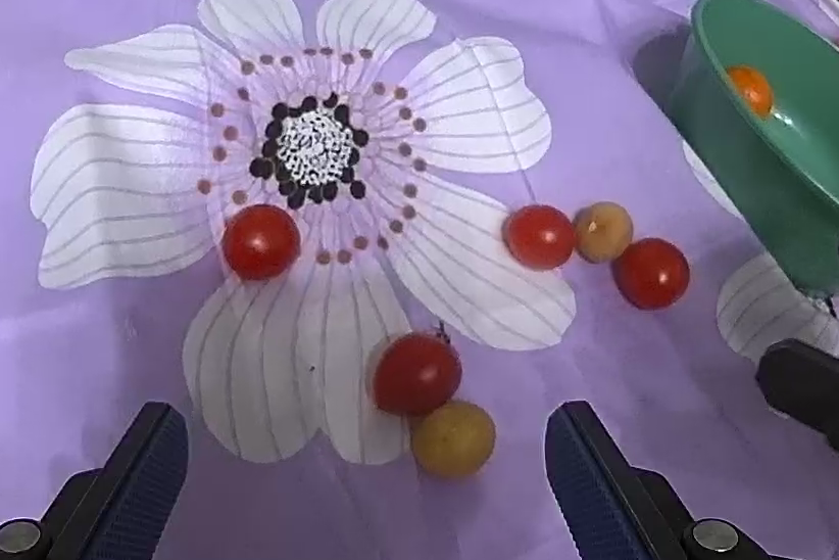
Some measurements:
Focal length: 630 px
Can the hand, opened 0.01 m, get around the red tomato seen at (259, 238)?
Options: Yes | No
-> No
Give the depth of the green bowl relative to the camera.
Options: 0.17 m | 0.77 m | 1.67 m | 0.36 m
-> 0.36 m
